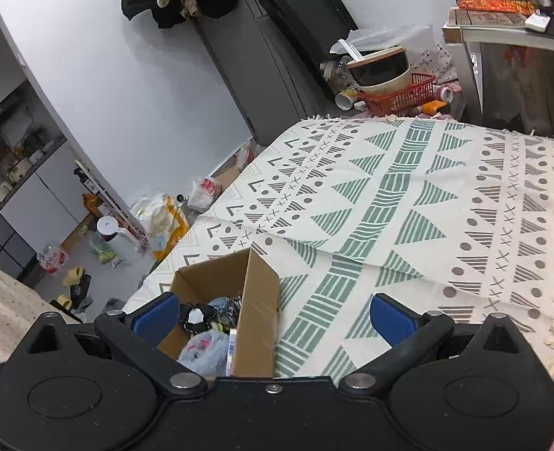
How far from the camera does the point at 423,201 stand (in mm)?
451

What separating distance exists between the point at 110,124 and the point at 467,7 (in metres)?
1.507

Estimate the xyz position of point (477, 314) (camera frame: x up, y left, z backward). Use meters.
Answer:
(-0.109, -0.244, -0.293)

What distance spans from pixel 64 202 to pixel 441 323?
272.9 cm

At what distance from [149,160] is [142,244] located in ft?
1.555

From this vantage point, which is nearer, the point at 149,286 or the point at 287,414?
the point at 287,414

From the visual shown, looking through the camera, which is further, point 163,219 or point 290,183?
point 163,219

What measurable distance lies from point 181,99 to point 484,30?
148.0 cm

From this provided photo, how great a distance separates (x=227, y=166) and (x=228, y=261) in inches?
54.53

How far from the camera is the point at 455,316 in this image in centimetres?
30.8

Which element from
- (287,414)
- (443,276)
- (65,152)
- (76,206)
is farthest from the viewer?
(76,206)

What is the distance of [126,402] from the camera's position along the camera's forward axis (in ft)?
0.147

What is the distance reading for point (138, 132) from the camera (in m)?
1.360

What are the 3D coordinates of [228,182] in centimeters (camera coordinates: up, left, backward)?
(24.4, 27.5, -167.2)

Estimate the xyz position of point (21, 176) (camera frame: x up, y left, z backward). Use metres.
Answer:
(0.399, 2.110, -1.766)

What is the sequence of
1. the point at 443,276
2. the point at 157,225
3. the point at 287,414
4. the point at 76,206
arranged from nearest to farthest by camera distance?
1. the point at 287,414
2. the point at 443,276
3. the point at 157,225
4. the point at 76,206

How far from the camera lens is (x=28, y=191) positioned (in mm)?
1802

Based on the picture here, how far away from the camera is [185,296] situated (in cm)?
47.3

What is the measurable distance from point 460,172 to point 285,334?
39.8 centimetres

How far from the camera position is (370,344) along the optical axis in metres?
0.337

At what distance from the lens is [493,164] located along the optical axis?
43.0 cm

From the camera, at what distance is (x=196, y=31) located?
141.3 centimetres
